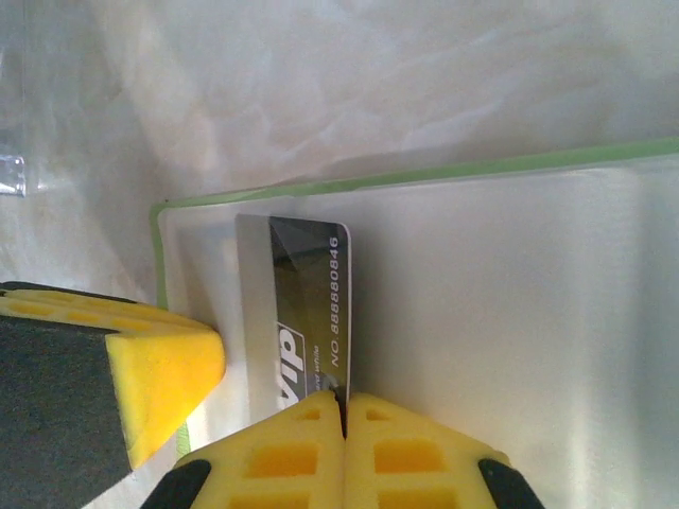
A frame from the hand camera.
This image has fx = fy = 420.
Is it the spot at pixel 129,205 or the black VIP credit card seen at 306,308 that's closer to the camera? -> The black VIP credit card seen at 306,308
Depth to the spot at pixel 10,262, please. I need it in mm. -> About 269 millimetres
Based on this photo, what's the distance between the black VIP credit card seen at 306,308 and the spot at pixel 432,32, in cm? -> About 6.5 centimetres
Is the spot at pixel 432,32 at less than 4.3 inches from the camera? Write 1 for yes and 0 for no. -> 1
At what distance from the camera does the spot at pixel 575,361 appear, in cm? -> About 7.2 centimetres
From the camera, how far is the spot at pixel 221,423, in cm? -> About 14.6 centimetres
